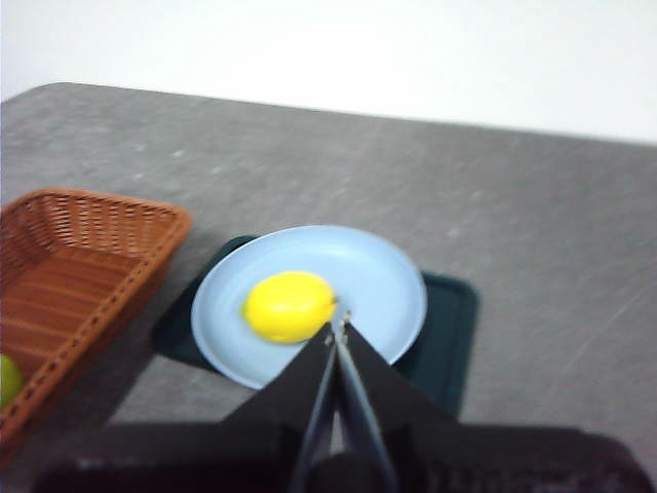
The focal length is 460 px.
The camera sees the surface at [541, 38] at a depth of 63.4 centimetres.
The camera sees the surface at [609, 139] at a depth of 68.4 centimetres.
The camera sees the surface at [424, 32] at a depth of 67.4 centimetres.
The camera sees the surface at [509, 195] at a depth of 57.7 centimetres.
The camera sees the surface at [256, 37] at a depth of 75.4 centimetres.
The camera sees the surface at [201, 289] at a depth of 41.2 centimetres.
